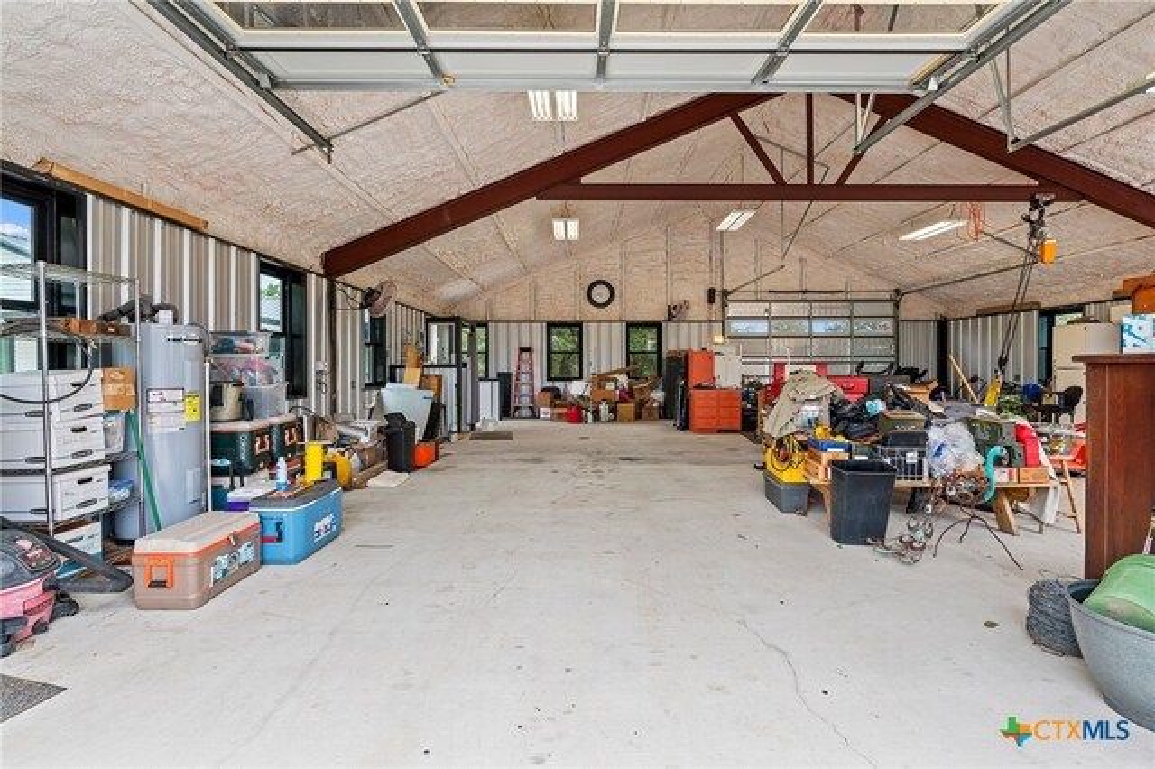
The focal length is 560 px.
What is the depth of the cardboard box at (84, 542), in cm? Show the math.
Edges: (77, 522), (77, 573)
Physical size ≈ 29.1 cm
Size in the image = 573 - 522 = 51 px
Distance from the camera = focal length × physical size / size in the image = 560 × 29.1 / 51 = 319.5 cm
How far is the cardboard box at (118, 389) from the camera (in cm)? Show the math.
Edges: (118, 367), (118, 411)
Physical size ≈ 26.9 cm
Size in the image = 411 - 367 = 44 px
Distance from the camera = focal length × physical size / size in the image = 560 × 26.9 / 44 = 342.4 cm
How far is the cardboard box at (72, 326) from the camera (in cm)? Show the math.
Edges: (48, 322), (98, 328)
Physical size ≈ 28.4 cm
Size in the image = √((98 - 48)² + (328 - 322)²) = 50 px
Distance from the camera = focal length × physical size / size in the image = 560 × 28.4 / 50 = 318.1 cm
